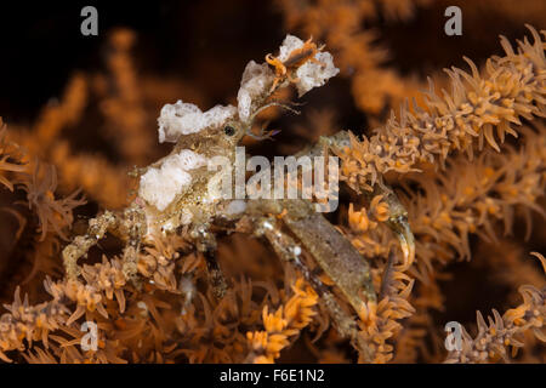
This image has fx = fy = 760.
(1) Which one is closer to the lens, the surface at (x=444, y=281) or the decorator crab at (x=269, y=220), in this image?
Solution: The decorator crab at (x=269, y=220)
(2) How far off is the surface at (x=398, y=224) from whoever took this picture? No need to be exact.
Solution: 8 cm
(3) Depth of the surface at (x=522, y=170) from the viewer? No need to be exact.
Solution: 9 cm
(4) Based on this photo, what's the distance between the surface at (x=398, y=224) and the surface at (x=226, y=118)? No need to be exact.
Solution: 2 cm
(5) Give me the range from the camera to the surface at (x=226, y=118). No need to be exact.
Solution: 9 cm
